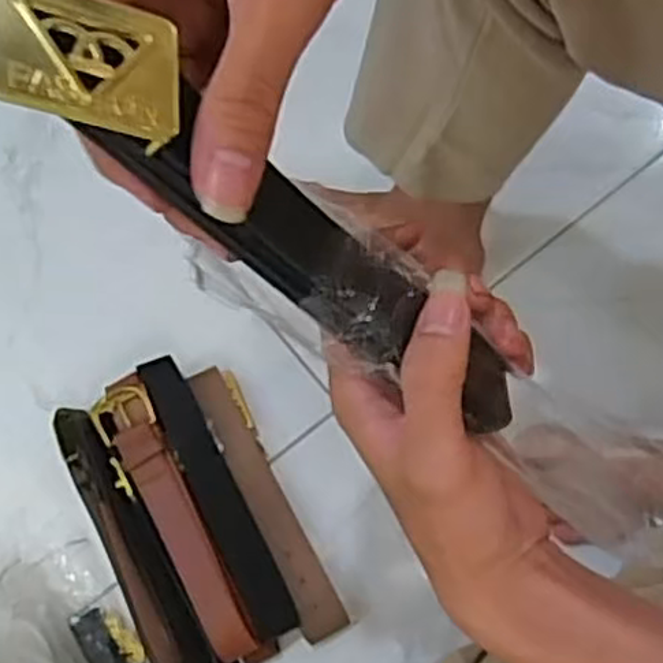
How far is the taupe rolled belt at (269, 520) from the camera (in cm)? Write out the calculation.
Opposite edges: (204, 370), (330, 635)
True span ≈ 25.4 cm
Apparent span = √((330 − 204)² + (635 − 370)²) = 293 px
Focal length ≈ 890 px
Depth = focal length × true span ÷ apparent span = 890 × 25.4 ÷ 293 = 77.2 cm
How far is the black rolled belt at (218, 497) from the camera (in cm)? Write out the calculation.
Opposite edges: (152, 361), (283, 635)
True span ≈ 25.5 cm
Apparent span = √((283 − 152)² + (635 − 361)²) = 304 px
Depth = focal length × true span ÷ apparent span = 890 × 25.5 ÷ 304 = 74.7 cm
